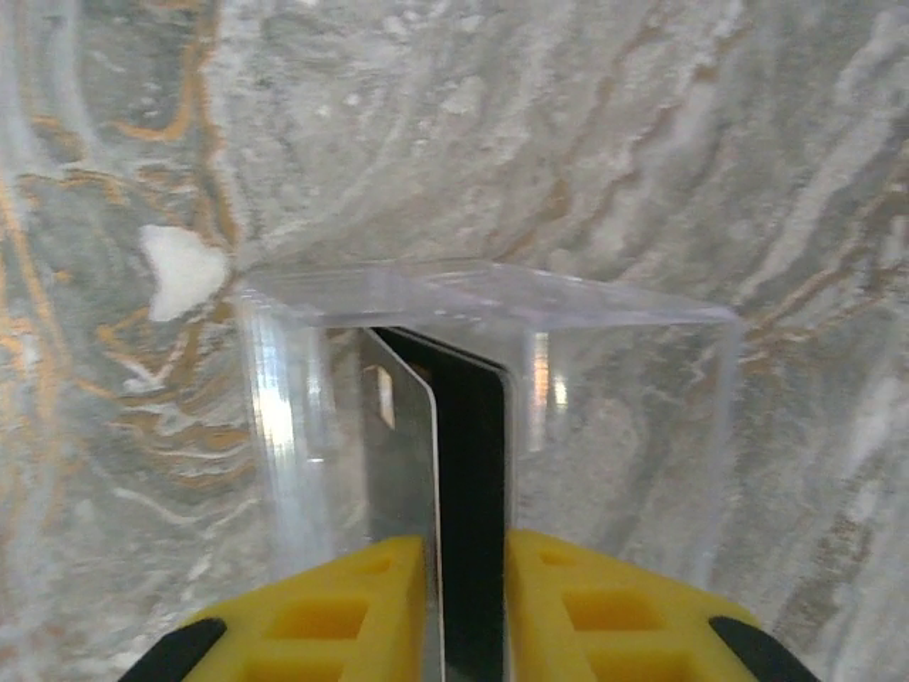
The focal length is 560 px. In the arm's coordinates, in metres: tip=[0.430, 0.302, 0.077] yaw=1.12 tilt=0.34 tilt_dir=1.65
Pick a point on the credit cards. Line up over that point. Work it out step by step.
Credit cards: pixel (452, 455)
Spot straight below the gripper: (462, 550)
Gap right in the image ≈ 0.001 m
Gap up in the image ≈ 0.015 m
Image right, in the arm's axes = (cos(yaw), sin(yaw)) = (cos(1.12), sin(1.12)) = (0.436, 0.900)
Image up, in the arm's axes = (-sin(yaw), cos(yaw)) = (-0.900, 0.436)
Move = gap right · image right + gap up · image up = 0.001 · (0.436, 0.900) + 0.015 · (-0.900, 0.436) = (-0.013, 0.007) m
Target = tip + move = (0.430, 0.302) + (-0.013, 0.007) = (0.417, 0.309) m
Length of the move = √((-0.013)² + 0.007²) = 0.015 m
Lined up before the move (within 0.02 m)? 0.015 < 0.02, so yes
